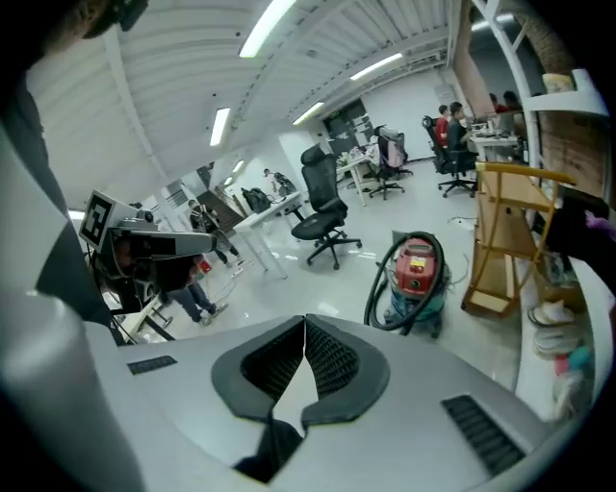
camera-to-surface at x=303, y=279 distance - 158 cm.
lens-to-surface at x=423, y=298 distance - 49 cm.
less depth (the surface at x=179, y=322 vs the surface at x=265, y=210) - The surface at x=265, y=210.
